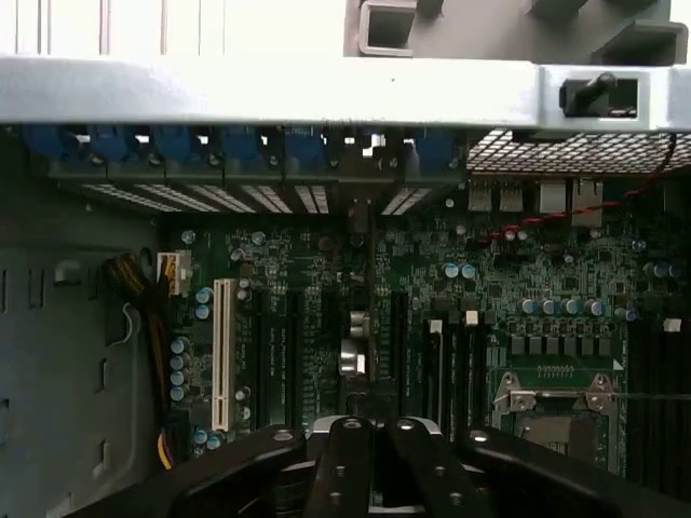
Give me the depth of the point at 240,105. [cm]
Somewhere near 10.4 centimetres.
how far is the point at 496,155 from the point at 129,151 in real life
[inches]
Just about 5.9 inches.
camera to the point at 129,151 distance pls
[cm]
Looks like 13.6 centimetres.
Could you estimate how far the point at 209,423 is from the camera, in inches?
Depth: 9.8 inches.
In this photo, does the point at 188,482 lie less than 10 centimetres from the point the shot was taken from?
yes
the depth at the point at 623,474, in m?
That's 0.254 metres.
